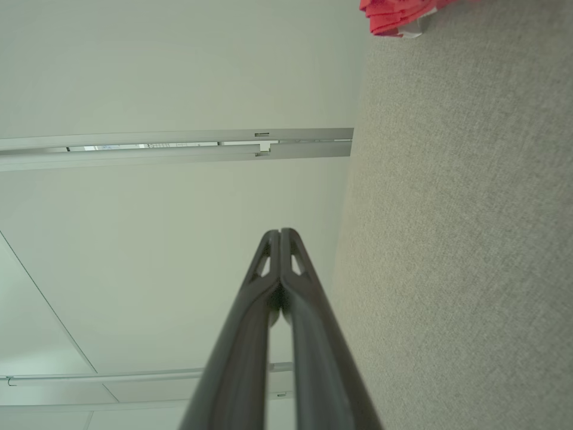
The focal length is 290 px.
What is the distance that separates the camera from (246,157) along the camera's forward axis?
732 millimetres

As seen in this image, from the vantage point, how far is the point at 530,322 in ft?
0.48

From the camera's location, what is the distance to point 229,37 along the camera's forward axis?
597 mm

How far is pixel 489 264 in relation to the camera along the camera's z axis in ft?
0.56

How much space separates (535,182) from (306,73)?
0.60 m

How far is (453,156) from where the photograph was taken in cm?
19.4

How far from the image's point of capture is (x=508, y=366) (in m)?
0.16

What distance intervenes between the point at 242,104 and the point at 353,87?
0.848 ft

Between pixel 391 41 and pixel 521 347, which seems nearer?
pixel 521 347

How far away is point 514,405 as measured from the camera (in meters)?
0.16

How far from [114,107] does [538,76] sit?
727 millimetres

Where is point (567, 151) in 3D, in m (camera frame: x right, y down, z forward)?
(0.119, -0.027, 0.126)

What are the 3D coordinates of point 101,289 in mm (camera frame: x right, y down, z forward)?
(-582, 237, 896)

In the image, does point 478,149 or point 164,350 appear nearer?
point 478,149

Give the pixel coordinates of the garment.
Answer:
(396, 14)

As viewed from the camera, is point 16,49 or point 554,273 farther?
point 16,49

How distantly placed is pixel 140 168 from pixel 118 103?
0.516 ft

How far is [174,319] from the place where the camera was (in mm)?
1020
